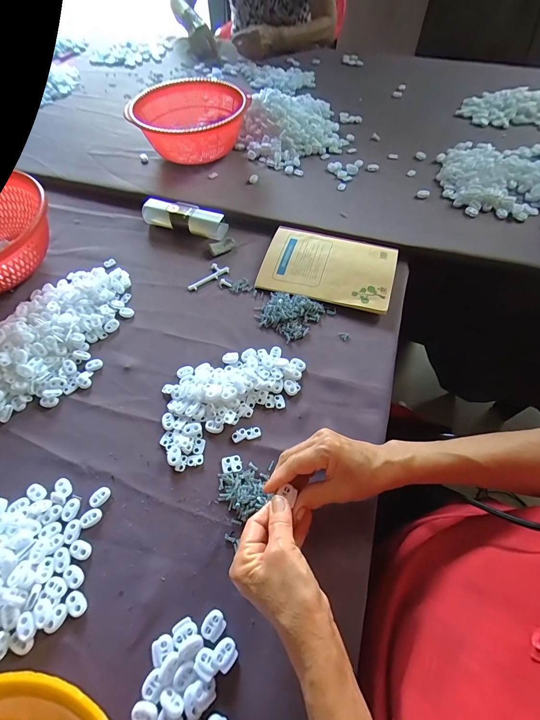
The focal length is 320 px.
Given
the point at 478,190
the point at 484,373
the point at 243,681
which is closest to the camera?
the point at 243,681

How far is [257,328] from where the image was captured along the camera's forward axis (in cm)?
48.0

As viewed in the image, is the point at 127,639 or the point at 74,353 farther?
the point at 74,353

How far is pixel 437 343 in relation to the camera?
0.77 meters

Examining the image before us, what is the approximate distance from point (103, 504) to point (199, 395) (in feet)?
0.52

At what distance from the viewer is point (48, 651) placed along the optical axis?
292mm

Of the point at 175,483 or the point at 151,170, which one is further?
the point at 151,170

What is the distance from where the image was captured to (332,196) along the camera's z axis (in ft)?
2.04

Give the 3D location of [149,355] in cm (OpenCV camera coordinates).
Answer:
(-17.4, -0.6, 45.9)

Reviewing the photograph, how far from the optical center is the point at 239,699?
0.27 meters

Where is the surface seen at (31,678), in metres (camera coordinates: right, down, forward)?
(-0.191, 0.255, 0.256)

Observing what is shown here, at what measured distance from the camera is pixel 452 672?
21.7 cm

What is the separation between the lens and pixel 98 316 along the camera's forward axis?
483 mm

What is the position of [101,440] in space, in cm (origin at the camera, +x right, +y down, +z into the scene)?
(-20.9, 10.0, 39.4)

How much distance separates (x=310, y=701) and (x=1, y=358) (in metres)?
0.49

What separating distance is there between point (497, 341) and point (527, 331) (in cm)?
5.7

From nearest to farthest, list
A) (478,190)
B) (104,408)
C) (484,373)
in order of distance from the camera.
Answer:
(104,408) < (478,190) < (484,373)

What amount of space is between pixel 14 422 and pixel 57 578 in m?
0.20

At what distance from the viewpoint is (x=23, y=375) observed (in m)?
0.42

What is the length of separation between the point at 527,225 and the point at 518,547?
0.56m

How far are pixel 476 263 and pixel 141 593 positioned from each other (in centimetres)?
65.9

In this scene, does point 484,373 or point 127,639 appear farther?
point 484,373

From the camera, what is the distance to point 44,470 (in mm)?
377
